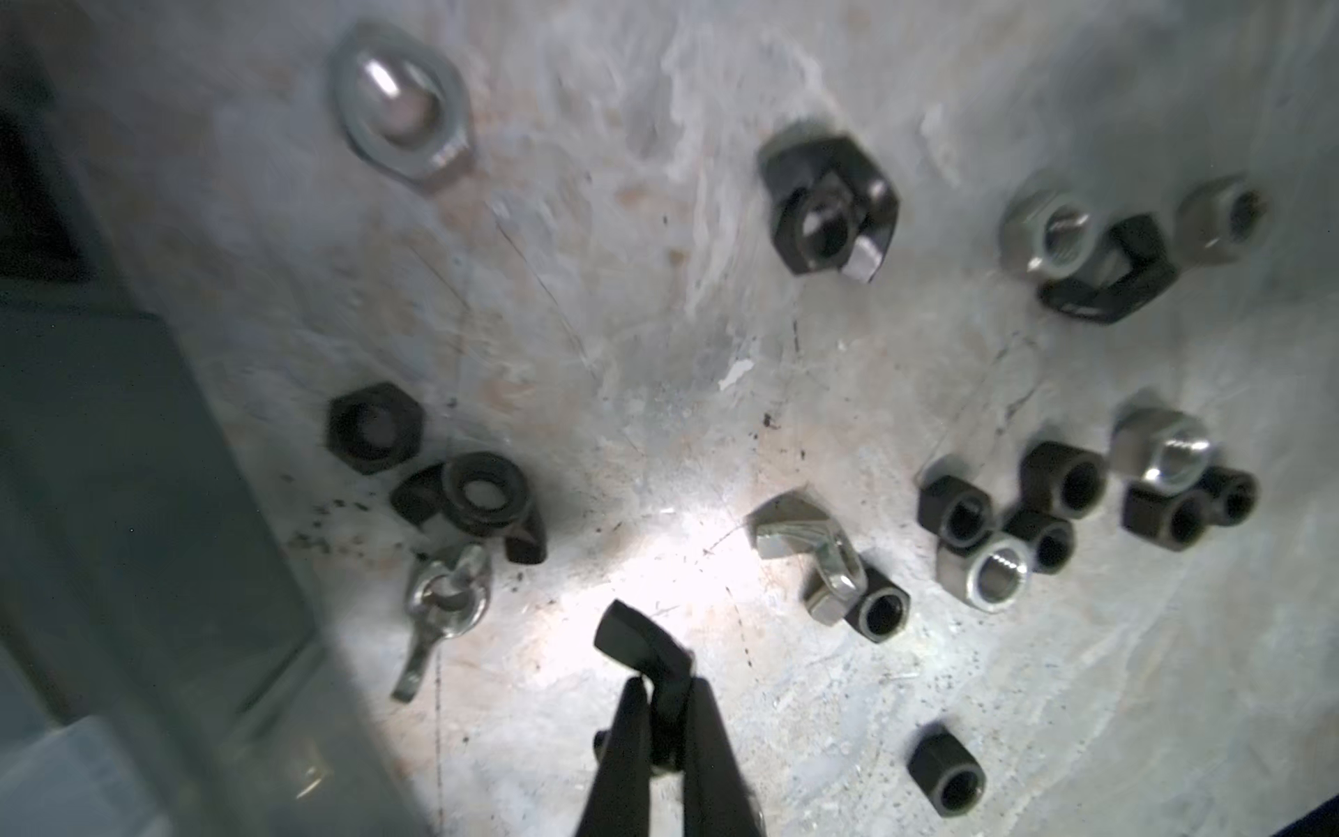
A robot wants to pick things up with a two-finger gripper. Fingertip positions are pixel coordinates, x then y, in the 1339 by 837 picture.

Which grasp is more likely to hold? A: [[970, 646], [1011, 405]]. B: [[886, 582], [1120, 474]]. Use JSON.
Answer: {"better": "A", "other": "blocked"}

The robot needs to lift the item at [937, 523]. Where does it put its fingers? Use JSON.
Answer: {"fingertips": [[970, 393], [1012, 637]]}

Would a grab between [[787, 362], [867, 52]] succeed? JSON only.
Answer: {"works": true}

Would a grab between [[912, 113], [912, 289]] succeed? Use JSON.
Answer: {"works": false, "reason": "misses"}

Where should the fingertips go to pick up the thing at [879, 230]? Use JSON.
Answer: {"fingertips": [[801, 334], [856, 86]]}

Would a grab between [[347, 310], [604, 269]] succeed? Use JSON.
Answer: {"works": false, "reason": "misses"}

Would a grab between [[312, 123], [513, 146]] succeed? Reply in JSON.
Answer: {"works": true}

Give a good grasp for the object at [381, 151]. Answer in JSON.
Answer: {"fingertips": [[325, 197], [499, 52]]}

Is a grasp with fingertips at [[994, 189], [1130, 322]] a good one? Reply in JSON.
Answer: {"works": true}

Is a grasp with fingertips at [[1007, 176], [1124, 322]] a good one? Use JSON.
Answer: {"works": true}

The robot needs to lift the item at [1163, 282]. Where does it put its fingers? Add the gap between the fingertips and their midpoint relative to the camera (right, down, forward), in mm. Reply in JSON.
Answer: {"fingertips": [[1081, 153], [1084, 357]], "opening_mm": 54, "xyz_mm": [124, -46, 138]}

